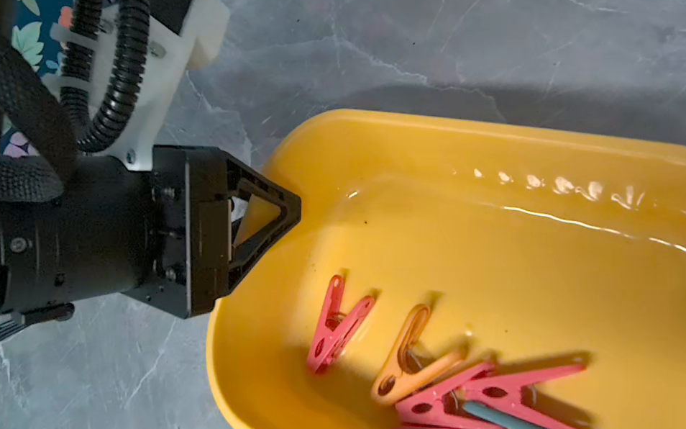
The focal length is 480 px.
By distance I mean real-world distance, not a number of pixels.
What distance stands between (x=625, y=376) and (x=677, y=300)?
0.04 metres

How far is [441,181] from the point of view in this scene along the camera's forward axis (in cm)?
27.9

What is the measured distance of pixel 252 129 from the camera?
0.39 meters

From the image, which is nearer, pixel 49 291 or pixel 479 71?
pixel 49 291

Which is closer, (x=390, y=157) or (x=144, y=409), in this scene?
(x=390, y=157)

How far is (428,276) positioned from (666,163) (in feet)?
0.42

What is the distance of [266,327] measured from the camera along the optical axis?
0.953 feet

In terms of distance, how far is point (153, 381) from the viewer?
0.37 meters

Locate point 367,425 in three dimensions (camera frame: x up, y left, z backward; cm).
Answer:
(-10.8, -1.4, -26.1)

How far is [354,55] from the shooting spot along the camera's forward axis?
357mm

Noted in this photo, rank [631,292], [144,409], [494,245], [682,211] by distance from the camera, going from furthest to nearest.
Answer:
[144,409] > [494,245] > [631,292] > [682,211]

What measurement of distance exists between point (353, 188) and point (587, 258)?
140mm

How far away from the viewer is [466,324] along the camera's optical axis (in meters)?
0.26

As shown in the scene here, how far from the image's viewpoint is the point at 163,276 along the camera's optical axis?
189mm

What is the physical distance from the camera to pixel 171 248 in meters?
0.19

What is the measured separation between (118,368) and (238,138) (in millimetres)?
203

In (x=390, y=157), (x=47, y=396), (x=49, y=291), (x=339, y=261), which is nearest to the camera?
(x=49, y=291)

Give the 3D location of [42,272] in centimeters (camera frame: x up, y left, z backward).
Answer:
(-1.7, 9.6, -15.3)

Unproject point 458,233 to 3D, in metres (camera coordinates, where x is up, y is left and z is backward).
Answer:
(-0.010, -0.065, -0.272)

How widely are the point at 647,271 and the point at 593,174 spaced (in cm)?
5.5

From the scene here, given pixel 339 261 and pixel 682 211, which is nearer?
pixel 682 211

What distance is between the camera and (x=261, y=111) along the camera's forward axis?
393 millimetres

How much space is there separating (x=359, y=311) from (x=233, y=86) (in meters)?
0.23
